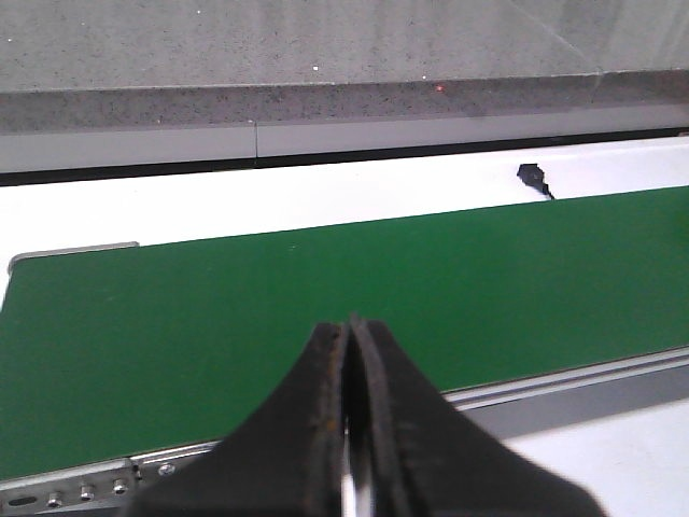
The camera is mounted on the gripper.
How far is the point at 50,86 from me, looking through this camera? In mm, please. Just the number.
469
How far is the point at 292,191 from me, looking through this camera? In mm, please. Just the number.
543
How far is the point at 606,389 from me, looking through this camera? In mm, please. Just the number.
391
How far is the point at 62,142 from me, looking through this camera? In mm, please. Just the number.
506
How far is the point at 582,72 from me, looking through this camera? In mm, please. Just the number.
592
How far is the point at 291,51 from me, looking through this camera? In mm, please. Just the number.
571
